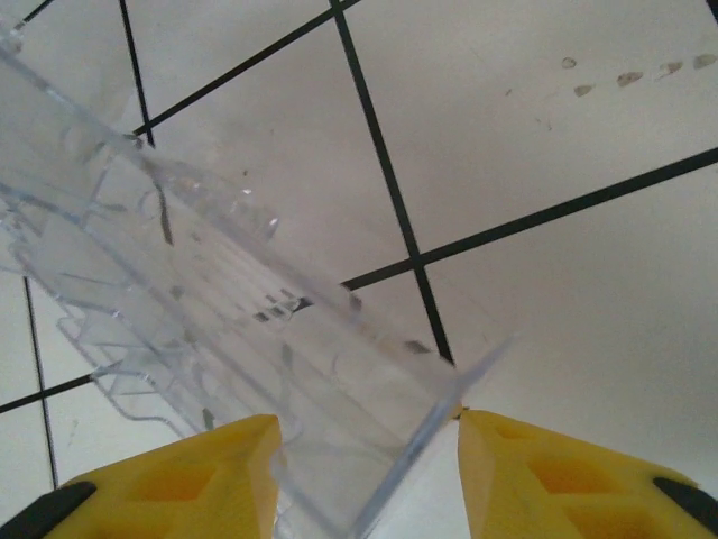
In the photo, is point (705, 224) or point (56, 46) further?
point (56, 46)

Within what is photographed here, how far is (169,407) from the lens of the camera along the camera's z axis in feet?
0.598

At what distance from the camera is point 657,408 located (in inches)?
4.61

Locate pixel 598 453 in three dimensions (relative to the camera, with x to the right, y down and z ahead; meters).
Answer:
(0.038, 0.028, 0.070)

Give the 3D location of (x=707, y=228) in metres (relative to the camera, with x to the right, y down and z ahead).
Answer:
(0.091, -0.012, 0.115)

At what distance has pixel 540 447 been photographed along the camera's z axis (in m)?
0.073

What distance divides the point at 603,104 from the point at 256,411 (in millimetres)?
153

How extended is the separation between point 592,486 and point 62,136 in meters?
0.263

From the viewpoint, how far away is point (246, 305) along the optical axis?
0.171 metres

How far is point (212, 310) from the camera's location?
17.7cm

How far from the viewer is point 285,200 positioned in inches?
6.58

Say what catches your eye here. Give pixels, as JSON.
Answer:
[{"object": "clear box", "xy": [202, 292]}]

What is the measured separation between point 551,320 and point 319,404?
8.1 cm

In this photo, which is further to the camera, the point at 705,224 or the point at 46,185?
the point at 46,185

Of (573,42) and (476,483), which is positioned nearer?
(476,483)

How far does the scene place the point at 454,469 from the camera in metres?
0.137

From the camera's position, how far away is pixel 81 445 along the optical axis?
20.3 centimetres
